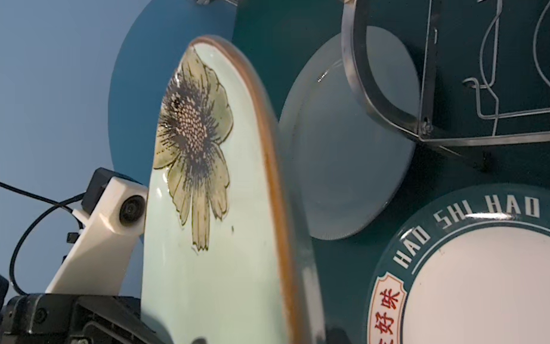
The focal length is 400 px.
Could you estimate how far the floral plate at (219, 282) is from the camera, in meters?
It's 0.151 m away.
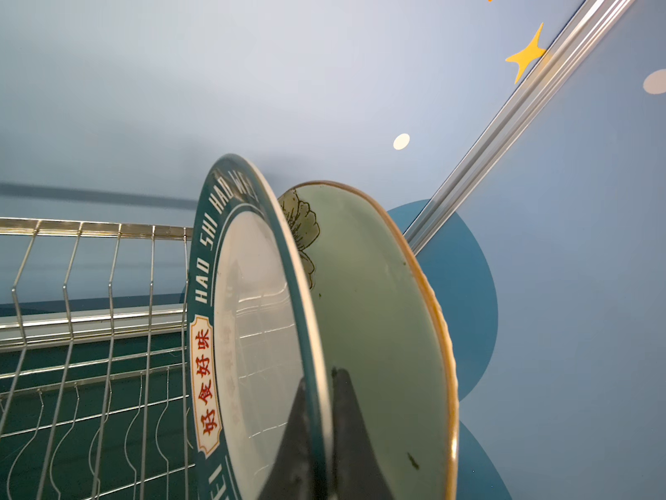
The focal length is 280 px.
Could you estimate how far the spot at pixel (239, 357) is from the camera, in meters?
It's 0.198 m away.
